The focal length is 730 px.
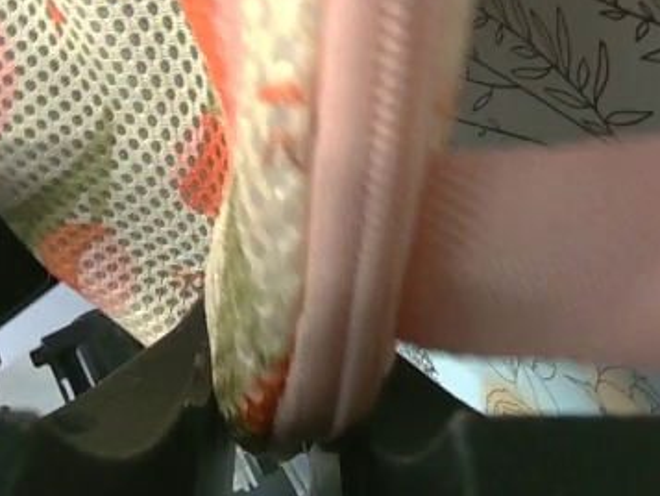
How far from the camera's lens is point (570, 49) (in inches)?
4.01

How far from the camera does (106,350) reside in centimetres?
49.5

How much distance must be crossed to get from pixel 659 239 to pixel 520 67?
4.3 cm

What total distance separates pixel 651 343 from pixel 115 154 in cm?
10.9

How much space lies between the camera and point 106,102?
0.144 metres

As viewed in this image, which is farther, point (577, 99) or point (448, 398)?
point (577, 99)

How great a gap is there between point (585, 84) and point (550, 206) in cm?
2.8

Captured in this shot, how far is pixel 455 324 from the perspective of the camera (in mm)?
90

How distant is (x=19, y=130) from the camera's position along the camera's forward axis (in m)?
0.153

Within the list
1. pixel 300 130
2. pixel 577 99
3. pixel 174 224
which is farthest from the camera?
pixel 174 224

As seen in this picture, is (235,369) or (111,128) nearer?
(235,369)

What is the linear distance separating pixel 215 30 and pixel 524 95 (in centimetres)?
5.8

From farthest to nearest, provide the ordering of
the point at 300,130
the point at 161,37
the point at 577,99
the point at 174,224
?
the point at 174,224, the point at 161,37, the point at 577,99, the point at 300,130

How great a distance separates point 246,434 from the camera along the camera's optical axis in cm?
9.6

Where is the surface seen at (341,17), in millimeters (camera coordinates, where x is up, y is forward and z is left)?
(22, 68, -1)

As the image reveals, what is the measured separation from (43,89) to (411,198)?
0.331ft

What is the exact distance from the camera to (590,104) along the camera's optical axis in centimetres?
10.4

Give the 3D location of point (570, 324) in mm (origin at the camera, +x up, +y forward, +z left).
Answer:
(-9, 87, -28)

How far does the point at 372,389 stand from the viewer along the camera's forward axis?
0.281 ft

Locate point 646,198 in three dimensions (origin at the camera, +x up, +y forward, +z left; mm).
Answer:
(6, 83, -35)

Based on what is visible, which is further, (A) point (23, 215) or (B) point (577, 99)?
(A) point (23, 215)

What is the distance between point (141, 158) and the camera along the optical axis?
14.9cm

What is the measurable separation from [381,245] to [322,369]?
1.8 centimetres
